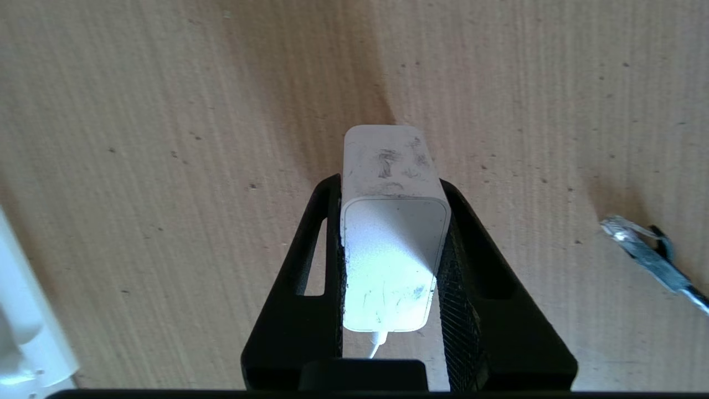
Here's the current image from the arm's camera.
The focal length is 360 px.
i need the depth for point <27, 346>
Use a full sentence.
Measured from the camera, point <27, 346> is 15.0 centimeters away.
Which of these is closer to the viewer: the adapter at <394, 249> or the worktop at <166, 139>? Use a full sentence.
Of the adapter at <394, 249> and the worktop at <166, 139>, the shallower in depth is the adapter.
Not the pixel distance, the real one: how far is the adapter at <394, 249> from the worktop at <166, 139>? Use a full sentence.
A string stretched from the adapter at <394, 249> to the worktop at <166, 139> would measure 9.8 centimeters.
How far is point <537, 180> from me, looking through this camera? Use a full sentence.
In this image, the depth of point <537, 180> is roughly 14.3 centimeters.
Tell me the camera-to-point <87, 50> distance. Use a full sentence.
Relative to the camera, point <87, 50> sits at a depth of 12.7 centimeters.
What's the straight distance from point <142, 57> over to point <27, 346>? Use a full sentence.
The direct distance between point <142, 57> and point <27, 346> works out to 12.8 centimeters.
